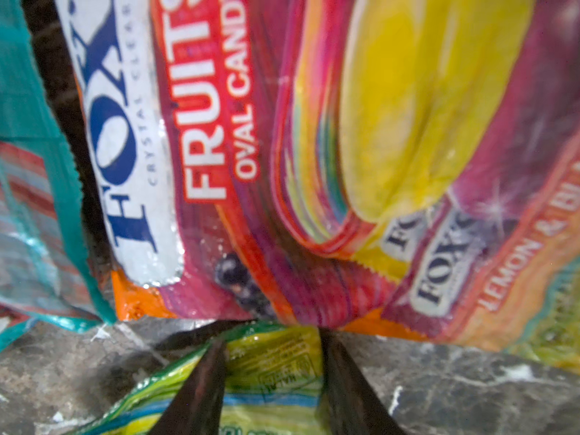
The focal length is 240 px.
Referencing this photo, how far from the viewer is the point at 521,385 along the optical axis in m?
0.094

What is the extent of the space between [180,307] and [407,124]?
7.8cm

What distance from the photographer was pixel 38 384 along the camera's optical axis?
0.393ft

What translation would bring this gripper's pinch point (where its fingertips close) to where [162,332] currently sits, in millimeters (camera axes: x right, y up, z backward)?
(-50, 2, -11)

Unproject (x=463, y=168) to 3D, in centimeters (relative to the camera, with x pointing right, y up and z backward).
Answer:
(3.5, 0.9, -5.2)

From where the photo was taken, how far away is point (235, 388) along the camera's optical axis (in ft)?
0.308

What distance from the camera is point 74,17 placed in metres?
0.058

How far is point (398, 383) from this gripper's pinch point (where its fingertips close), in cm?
5.1

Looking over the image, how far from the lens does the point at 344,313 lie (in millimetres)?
66

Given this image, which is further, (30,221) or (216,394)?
(216,394)

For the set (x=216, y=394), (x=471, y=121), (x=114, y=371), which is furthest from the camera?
(x=114, y=371)

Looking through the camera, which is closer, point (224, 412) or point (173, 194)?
point (173, 194)

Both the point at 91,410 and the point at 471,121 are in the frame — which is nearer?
the point at 471,121

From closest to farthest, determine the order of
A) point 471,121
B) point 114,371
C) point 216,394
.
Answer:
point 471,121
point 216,394
point 114,371

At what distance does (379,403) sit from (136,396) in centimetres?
10.4

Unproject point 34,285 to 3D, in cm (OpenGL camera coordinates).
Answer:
(-6.8, -1.7, -6.1)

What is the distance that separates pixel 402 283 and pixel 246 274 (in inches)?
1.56

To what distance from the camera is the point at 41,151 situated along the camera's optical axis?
0.067 metres

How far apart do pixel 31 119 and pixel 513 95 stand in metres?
0.118

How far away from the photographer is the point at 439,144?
0.050 metres

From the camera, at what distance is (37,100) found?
0.223 feet

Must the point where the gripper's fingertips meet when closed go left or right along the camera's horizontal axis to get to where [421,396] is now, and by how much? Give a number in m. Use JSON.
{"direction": "right", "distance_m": 0.058}

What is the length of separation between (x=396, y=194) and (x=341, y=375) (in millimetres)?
56

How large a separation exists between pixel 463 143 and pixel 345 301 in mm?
42

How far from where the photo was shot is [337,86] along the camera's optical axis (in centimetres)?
4.8

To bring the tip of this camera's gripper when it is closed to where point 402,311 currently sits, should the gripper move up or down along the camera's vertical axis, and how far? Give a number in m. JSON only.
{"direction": "up", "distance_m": 0.027}

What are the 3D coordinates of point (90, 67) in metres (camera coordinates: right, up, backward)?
(-0.051, 0.036, -0.059)
